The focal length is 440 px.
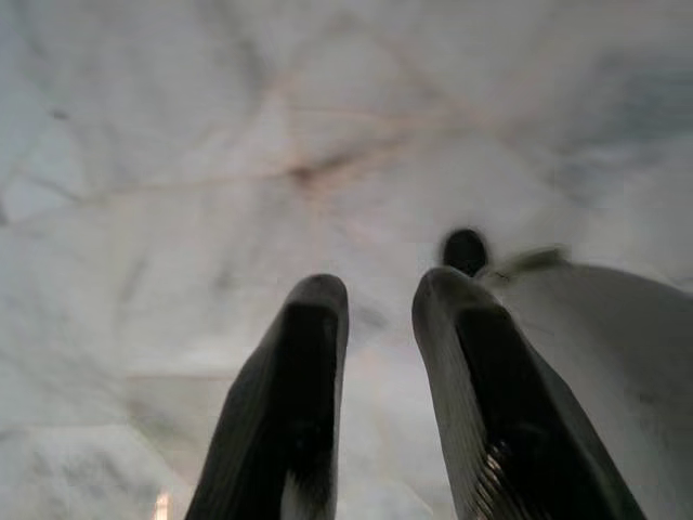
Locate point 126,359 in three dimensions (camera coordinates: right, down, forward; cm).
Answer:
(-40.2, 18.1, 79.4)

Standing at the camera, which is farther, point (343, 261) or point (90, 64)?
point (90, 64)

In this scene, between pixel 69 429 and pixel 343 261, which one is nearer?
pixel 343 261

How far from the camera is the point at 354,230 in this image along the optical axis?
0.666 metres

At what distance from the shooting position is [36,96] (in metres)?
0.793

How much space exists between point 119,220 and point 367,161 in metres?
0.453

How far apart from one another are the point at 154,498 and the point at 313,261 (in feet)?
1.767

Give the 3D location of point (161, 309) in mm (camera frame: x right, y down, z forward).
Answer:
(-328, 88, 773)

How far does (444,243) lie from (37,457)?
2.837ft

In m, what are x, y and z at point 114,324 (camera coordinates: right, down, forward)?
(-0.424, 0.118, 0.794)

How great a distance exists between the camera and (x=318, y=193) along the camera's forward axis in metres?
0.678

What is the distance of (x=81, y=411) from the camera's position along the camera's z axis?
820mm

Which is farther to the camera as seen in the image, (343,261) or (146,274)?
(146,274)

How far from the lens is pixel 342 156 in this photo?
66.6 centimetres

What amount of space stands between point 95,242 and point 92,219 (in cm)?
4.1

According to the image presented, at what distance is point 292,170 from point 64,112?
446 millimetres

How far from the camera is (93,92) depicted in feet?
2.534

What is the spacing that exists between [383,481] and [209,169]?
0.575 metres

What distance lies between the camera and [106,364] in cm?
80.4

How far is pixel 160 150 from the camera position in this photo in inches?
29.69

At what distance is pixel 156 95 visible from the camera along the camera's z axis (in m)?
0.752
